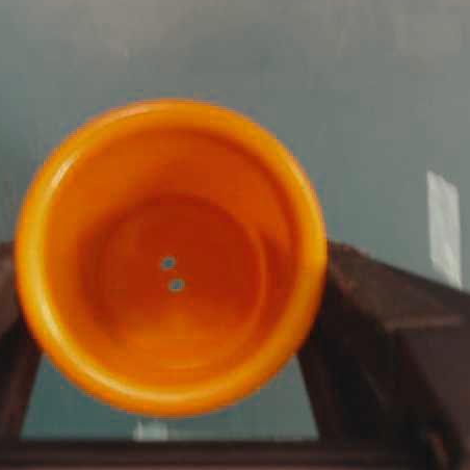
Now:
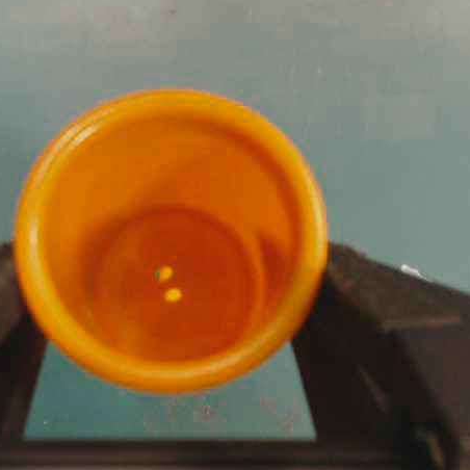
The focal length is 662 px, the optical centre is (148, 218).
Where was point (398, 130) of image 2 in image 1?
[418, 41]
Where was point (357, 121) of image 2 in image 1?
[379, 32]
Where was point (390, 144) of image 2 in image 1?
[410, 54]
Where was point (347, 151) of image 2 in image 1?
[370, 60]
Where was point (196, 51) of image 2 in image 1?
out of view
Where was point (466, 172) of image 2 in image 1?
out of view
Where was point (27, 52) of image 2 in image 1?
out of view
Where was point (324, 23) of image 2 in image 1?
out of view
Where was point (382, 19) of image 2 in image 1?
out of view
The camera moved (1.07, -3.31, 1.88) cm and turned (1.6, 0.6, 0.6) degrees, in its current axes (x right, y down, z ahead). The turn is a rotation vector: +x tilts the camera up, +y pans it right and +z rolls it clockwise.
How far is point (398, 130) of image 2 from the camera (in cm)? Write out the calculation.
In image 1: (418, 41)
Lens distortion: small
Corrected for the turn = (418, 41) rotated by (-1.6, -0.6, -0.6) degrees = (406, 59)
Parallax in y = 59 - 130 = -71 px
Pixels from centre = 59 - 218 = -159 px
Depth = (focal length × move down - pixels from centre × move ahead) / parallax = (662 × (-3.31) - (-159) × 1.88) / (-71) = (-2191.22 - (-298.92)) / (-71) = -1892.3 / (-71) = 26.7 cm
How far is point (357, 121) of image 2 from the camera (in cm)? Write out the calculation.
In image 1: (379, 32)
Lens distortion: small
Corrected for the turn = (379, 32) rotated by (-1.6, -0.6, -0.6) degrees = (368, 50)
Parallax in y = 50 - 121 = -71 px
Pixels from centre = 50 - 218 = -168 px
Depth = (focal length × move down - pixels from centre × move ahead) / parallax = (662 × (-3.31) - (-168) × 1.88) / (-71) = (-2191.22 - (-315.84)) / (-71) = -1875.38 / (-71) = 26.4 cm
